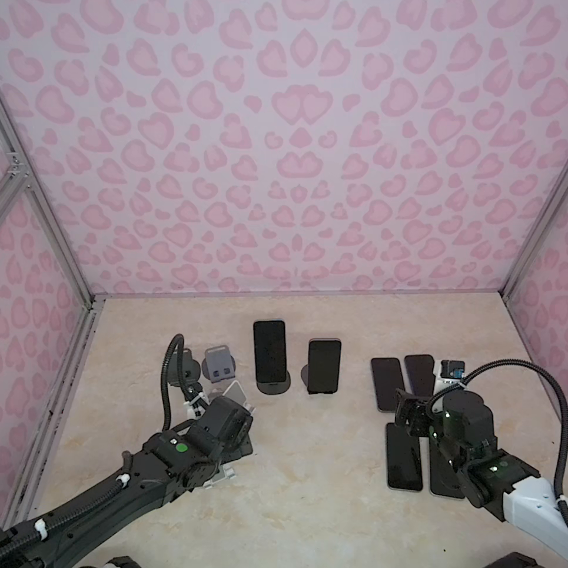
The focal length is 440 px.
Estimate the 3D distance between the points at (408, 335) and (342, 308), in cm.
18.6
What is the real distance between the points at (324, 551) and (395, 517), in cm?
15.6
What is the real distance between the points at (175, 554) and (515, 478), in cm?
59.3
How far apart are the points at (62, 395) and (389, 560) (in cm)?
80.6
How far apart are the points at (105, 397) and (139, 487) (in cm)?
55.3
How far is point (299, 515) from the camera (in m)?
0.857
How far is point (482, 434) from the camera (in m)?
0.631
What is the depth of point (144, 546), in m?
0.821
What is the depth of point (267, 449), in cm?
93.4
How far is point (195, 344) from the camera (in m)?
1.121
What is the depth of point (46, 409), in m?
1.055
